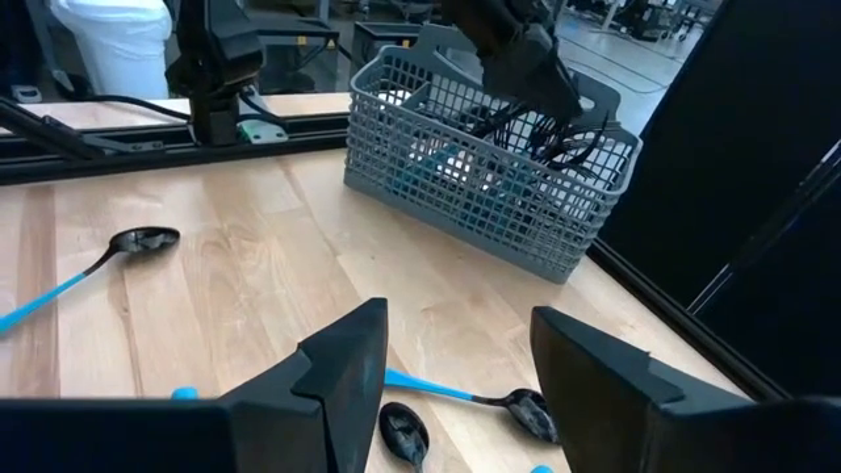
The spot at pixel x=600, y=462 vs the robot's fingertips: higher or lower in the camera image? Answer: lower
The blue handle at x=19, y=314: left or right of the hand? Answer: left
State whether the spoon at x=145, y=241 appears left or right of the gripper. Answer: left
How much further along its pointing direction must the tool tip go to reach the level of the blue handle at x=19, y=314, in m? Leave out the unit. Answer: 0.185
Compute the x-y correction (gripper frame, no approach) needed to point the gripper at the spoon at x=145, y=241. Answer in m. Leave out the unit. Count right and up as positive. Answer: [-0.275, -0.087]
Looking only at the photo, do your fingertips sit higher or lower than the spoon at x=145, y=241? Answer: lower
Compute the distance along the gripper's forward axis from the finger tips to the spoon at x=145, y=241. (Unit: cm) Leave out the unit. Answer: 27.8
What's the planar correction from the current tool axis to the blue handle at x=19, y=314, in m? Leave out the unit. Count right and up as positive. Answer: [-0.320, -0.112]
